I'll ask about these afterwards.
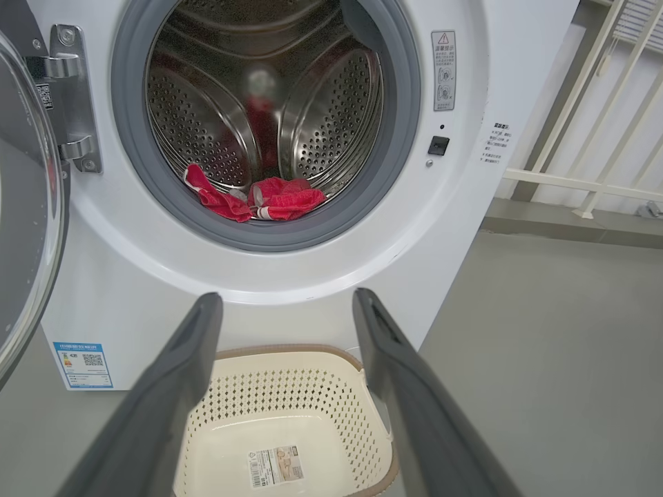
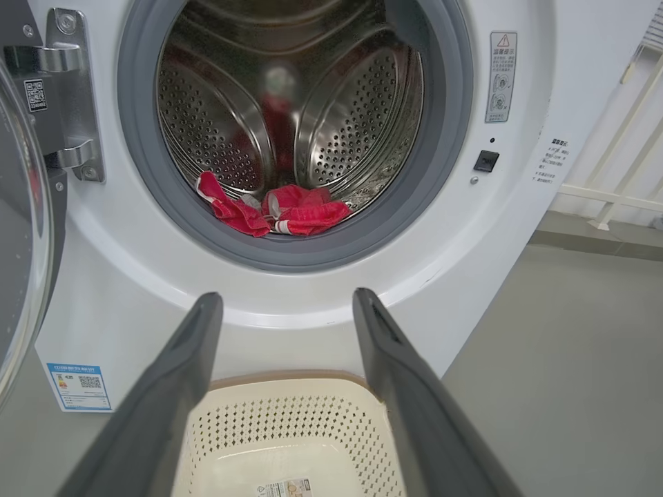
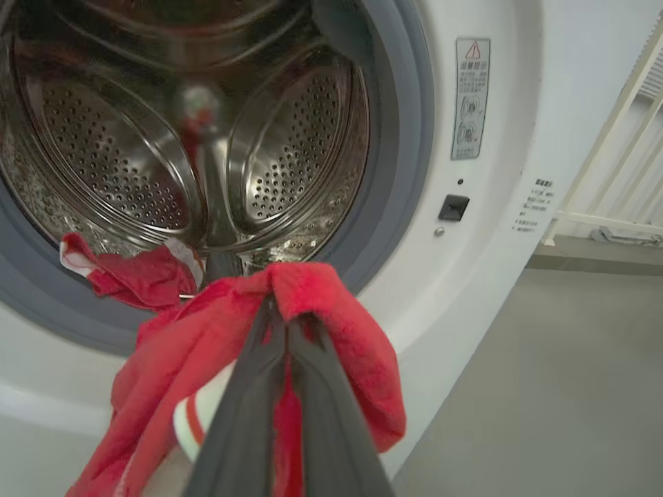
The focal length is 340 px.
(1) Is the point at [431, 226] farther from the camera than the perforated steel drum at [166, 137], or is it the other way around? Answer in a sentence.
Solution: Between the point at [431, 226] and the perforated steel drum at [166, 137], the greater distance from the camera belongs to the perforated steel drum at [166, 137].
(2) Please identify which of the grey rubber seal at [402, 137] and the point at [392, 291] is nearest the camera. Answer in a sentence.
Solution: The nearer to the camera, of the grey rubber seal at [402, 137] and the point at [392, 291], is the grey rubber seal at [402, 137].
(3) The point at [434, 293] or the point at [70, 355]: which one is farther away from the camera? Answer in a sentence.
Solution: Of the point at [434, 293] and the point at [70, 355], the one with the larger depth is the point at [434, 293].
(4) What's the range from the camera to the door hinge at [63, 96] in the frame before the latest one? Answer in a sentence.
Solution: The camera depth at the door hinge at [63, 96] in the frame before the latest one is 0.22 metres.
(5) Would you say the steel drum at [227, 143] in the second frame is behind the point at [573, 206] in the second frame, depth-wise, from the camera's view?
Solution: no
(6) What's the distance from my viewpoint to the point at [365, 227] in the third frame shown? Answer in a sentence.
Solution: From where the picture was taken, the point at [365, 227] in the third frame shown is about 0.28 metres away.
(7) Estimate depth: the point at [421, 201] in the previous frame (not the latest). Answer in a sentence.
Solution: The point at [421, 201] in the previous frame (not the latest) is at a depth of 0.37 metres.
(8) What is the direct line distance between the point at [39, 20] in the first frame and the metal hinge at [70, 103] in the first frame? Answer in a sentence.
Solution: Going straight from the point at [39, 20] in the first frame to the metal hinge at [70, 103] in the first frame covers 0.07 metres.
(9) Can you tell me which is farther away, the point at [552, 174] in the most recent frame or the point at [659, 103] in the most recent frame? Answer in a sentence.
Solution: Of the point at [552, 174] in the most recent frame and the point at [659, 103] in the most recent frame, the camera is farther from the point at [659, 103] in the most recent frame.
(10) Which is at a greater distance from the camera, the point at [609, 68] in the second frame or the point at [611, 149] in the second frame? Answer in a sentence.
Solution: Between the point at [609, 68] in the second frame and the point at [611, 149] in the second frame, the one lying at greater depth is the point at [611, 149] in the second frame.
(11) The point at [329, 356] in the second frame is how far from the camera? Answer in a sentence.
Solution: Looking through the camera, the point at [329, 356] in the second frame is about 0.46 metres away.
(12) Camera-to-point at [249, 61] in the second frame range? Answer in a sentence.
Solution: From the lens, the point at [249, 61] in the second frame is about 0.52 metres away.
